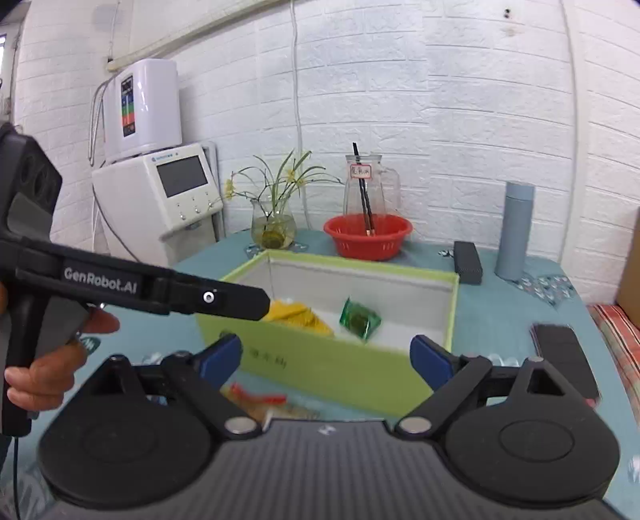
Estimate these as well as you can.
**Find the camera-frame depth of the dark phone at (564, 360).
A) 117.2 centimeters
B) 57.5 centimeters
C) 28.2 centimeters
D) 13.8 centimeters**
C

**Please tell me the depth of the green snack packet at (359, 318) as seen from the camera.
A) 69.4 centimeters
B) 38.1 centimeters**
B

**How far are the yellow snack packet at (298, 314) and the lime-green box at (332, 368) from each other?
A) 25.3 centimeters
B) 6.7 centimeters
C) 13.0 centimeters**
C

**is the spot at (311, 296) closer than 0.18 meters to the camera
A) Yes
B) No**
B

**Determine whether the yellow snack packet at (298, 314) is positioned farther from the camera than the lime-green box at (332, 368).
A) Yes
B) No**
A

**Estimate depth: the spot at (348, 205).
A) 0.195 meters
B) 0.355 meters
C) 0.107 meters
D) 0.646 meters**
D

